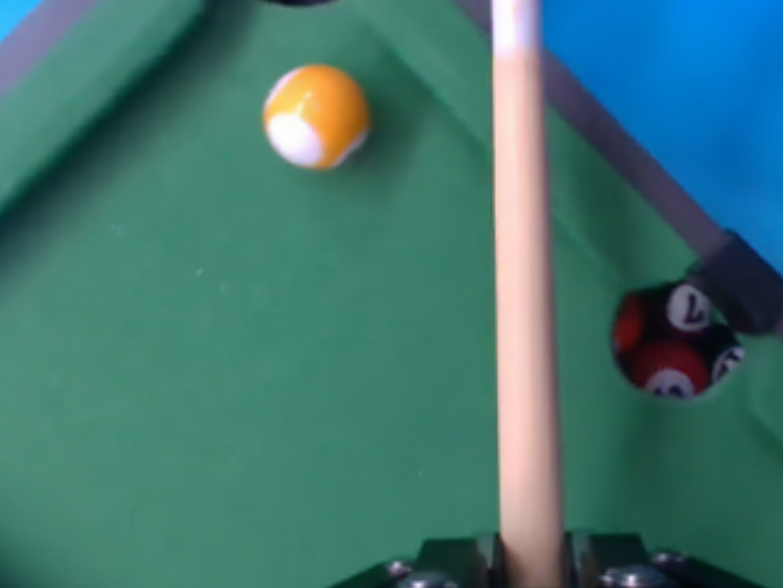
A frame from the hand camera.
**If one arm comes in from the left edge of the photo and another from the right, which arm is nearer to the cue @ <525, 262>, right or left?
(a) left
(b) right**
b

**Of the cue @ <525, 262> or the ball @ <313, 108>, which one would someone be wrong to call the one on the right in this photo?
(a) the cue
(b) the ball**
b

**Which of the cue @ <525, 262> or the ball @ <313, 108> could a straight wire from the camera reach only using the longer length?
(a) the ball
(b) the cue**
a

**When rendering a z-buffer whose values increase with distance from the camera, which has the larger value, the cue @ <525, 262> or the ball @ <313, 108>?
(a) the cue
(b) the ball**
b

